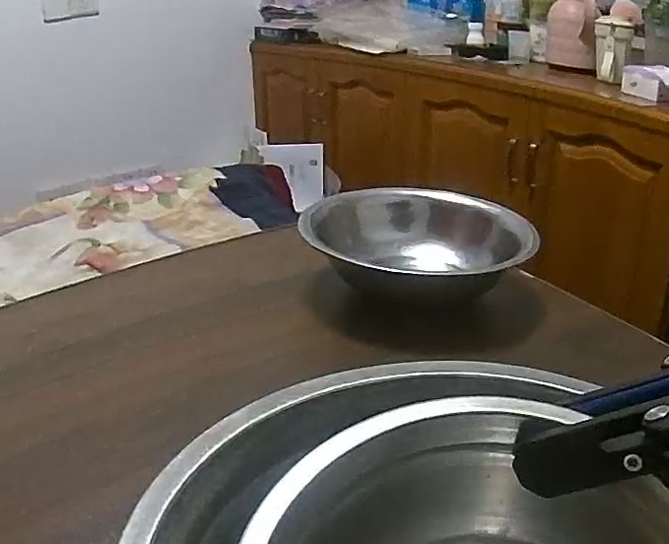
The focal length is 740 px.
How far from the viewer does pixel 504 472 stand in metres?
0.21

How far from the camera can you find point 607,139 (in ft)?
4.49

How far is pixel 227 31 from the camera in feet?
7.65

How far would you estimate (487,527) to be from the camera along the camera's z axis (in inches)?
8.26

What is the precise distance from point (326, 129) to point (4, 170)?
963mm

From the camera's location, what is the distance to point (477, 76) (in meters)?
1.62

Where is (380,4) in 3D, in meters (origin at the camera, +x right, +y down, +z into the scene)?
(0.148, -0.828, 2.148)

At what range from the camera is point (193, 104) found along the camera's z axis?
2.35 metres

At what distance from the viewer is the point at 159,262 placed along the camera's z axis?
1.526 ft

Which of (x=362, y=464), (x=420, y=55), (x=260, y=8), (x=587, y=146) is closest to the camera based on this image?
(x=362, y=464)

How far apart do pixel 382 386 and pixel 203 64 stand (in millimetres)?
2267

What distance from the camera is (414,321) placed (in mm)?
390

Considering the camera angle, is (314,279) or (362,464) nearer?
(362,464)

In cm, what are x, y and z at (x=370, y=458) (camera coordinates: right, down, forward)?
(1.0, 5.1, 19.8)

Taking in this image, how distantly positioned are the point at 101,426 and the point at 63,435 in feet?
0.06

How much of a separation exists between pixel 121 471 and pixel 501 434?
0.15m

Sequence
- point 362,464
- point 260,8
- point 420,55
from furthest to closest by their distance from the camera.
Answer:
1. point 260,8
2. point 420,55
3. point 362,464

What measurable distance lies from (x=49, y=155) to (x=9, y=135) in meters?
0.15

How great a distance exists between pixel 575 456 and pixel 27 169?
85.79 inches

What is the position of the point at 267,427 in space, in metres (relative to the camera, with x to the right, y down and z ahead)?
(-0.018, 0.043, 0.199)

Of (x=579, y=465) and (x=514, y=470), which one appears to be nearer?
(x=579, y=465)

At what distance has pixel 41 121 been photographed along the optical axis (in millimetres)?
2073

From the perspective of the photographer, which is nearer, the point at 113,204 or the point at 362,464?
the point at 362,464
